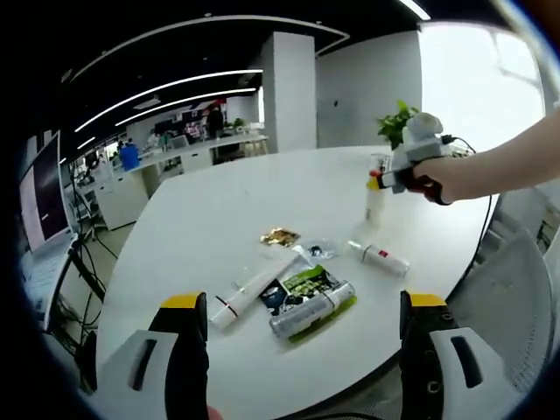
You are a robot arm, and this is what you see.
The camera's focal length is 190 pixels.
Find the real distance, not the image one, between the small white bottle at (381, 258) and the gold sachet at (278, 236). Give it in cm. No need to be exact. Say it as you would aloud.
Twenty-two centimetres

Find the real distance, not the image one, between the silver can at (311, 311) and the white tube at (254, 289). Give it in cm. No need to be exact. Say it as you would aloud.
Nine centimetres

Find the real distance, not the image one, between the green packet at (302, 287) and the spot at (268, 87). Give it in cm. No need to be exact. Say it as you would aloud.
Three hundred nine centimetres

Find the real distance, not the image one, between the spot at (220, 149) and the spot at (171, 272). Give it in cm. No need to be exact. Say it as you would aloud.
Three hundred thirty-four centimetres

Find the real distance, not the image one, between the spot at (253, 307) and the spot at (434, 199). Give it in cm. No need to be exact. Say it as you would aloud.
Thirty-three centimetres

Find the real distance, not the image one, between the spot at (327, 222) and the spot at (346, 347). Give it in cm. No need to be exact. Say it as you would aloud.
Thirty centimetres

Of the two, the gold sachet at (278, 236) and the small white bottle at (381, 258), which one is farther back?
The gold sachet

